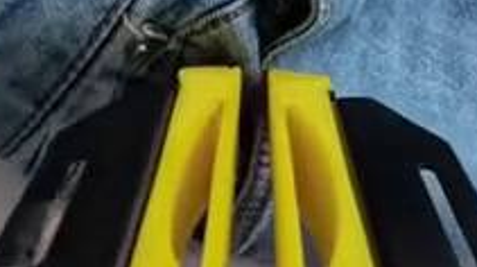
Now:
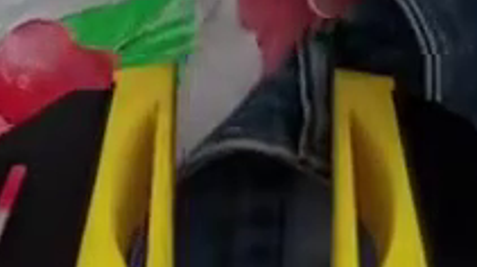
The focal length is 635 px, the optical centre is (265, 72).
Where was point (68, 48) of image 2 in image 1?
out of view
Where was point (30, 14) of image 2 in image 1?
out of view
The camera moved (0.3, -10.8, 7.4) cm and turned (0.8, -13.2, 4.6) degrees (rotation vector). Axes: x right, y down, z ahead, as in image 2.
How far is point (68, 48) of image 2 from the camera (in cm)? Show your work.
Same point in image 1: out of view, so can't triangulate
Depth ≈ 17.6 cm
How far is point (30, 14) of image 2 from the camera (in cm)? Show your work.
Same point in image 1: out of view, so can't triangulate
Depth ≈ 17.8 cm
